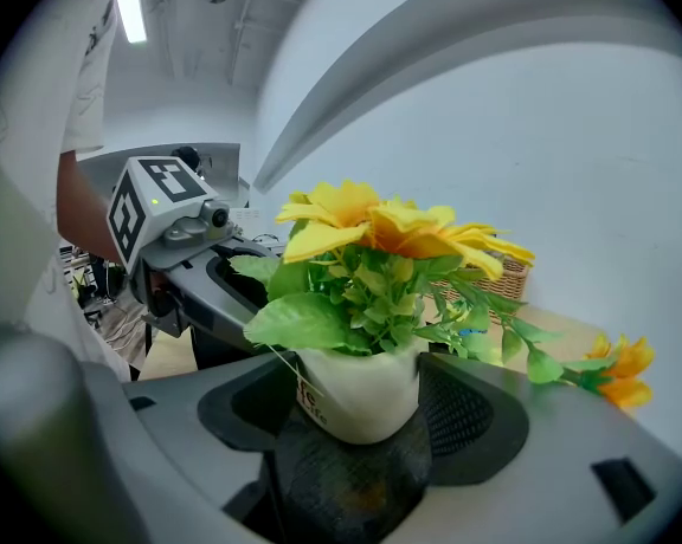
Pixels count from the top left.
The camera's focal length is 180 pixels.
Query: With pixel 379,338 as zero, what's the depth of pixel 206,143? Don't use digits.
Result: sixty-seven inches
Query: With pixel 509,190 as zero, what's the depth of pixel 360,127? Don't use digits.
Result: thirteen inches
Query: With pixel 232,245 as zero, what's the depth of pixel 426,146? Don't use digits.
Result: eight inches
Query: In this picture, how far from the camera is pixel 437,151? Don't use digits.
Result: fifteen inches
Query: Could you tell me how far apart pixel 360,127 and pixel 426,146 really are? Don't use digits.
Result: thirteen inches
